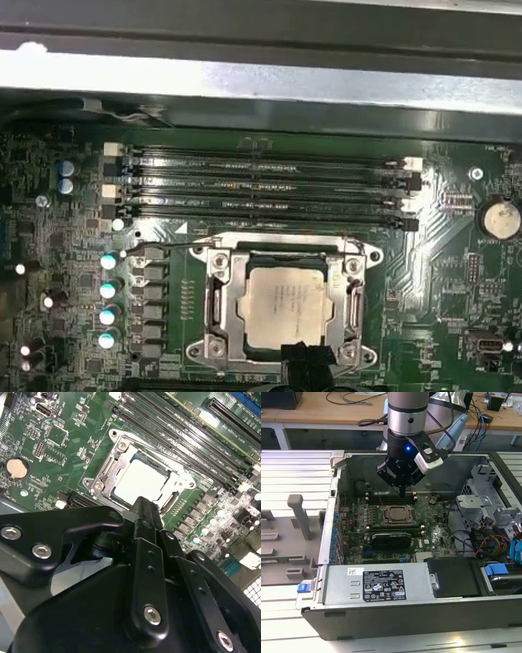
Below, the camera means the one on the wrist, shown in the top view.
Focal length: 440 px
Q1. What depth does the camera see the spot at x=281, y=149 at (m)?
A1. 0.233 m.

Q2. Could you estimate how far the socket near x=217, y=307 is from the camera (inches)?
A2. 9.2 in.

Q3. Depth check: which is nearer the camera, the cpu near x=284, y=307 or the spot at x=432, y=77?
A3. The spot at x=432, y=77.

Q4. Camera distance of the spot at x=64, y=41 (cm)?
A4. 8.3 cm.

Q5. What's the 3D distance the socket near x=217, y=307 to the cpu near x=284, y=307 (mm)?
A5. 36 mm.

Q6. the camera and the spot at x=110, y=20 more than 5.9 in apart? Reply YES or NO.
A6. NO.

